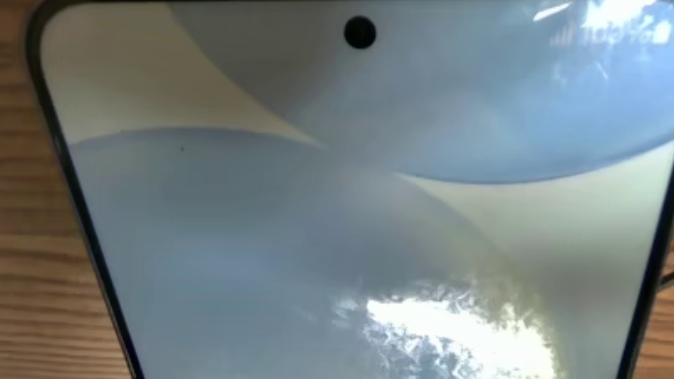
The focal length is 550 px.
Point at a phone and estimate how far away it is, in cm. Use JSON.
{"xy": [376, 155], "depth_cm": 6.3}
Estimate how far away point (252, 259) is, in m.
0.071
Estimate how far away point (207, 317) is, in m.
0.076
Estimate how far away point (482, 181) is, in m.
0.063
